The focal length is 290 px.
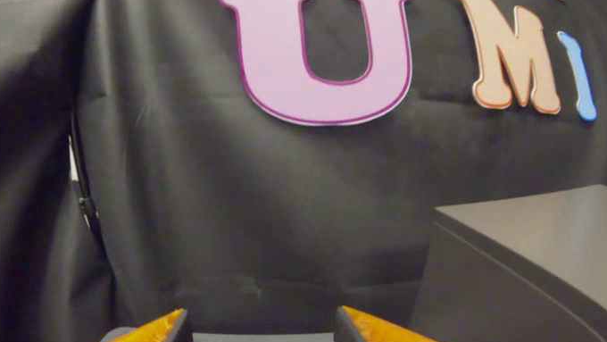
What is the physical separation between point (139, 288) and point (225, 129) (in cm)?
34.2

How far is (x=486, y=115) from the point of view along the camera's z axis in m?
0.442

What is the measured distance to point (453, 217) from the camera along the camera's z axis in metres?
0.238

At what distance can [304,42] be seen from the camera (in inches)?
16.24

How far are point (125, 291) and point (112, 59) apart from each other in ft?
1.467

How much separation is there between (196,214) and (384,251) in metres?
0.327

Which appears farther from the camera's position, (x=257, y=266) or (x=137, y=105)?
(x=257, y=266)

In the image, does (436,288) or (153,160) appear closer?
(436,288)

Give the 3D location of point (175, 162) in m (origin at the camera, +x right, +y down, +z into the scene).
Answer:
(-0.201, -0.019, 0.432)

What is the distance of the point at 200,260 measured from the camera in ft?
1.492

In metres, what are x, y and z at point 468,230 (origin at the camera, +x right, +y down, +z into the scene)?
(0.140, 0.053, 0.213)

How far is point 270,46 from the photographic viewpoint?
0.412 meters

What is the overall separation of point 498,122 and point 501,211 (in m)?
0.298

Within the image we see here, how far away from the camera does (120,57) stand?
0.364 m

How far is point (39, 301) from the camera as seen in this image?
0.838 feet

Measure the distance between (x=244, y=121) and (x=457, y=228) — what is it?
0.340 meters

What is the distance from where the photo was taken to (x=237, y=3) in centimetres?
39.1

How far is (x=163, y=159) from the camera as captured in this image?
427mm

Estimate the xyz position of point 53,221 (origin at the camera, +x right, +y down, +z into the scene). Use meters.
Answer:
(-0.370, 0.079, 0.312)

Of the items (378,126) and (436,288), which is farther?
(378,126)

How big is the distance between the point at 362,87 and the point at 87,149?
437 mm
